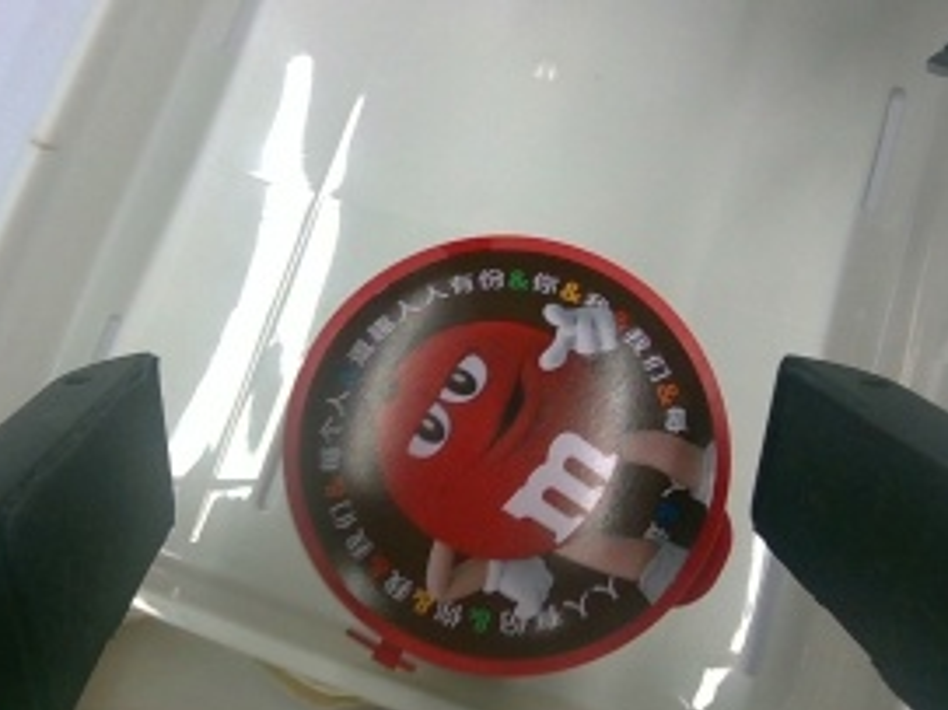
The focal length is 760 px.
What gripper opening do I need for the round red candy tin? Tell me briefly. The width across the round red candy tin works out to 6.4 centimeters.
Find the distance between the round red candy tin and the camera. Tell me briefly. Along the camera's viewing axis, the round red candy tin is 10.8 centimeters out.
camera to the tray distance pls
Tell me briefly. The tray appears at a camera distance of 20.9 centimeters.
